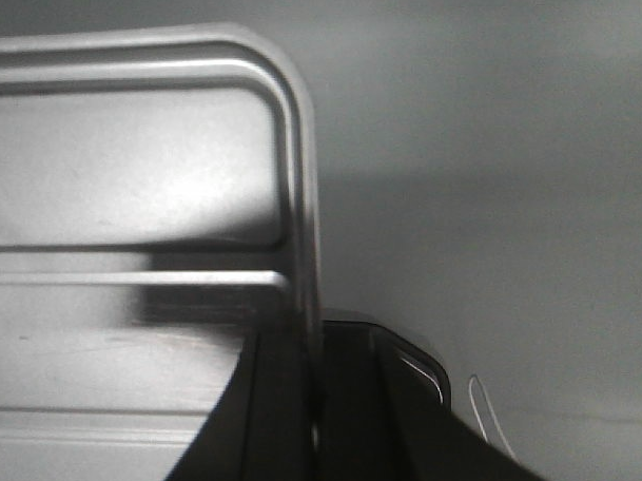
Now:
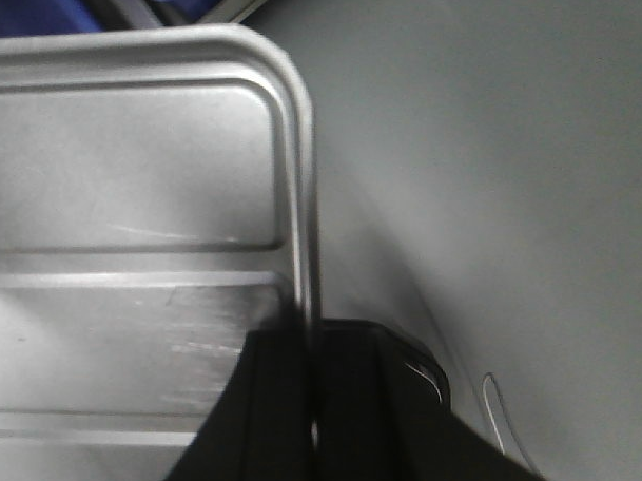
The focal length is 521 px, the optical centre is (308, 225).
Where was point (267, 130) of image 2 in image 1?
[268, 130]
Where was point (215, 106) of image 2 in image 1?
[218, 102]
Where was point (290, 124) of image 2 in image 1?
[291, 125]
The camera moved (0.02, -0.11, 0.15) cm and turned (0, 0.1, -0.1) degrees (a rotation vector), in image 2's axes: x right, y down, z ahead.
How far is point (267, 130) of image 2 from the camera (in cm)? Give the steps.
Same point in image 1: (268, 130)
Lens distortion: small
With the camera's turn undone = (268, 130) rotated by (0, -0.1, 0.1) degrees = (267, 130)
Shift in x = 267 − 267 = 0 px, too small to triangulate
Estimated depth ≈ 11.8 cm
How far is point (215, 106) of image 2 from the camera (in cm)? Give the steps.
Same point in image 1: (218, 102)
Lens distortion: small
With the camera's turn undone = (218, 102) rotated by (0, -0.1, 0.1) degrees = (217, 102)
Shift in y = 102 − 106 = -4 px, too small to triangulate
Estimated depth ≈ 11.6 cm
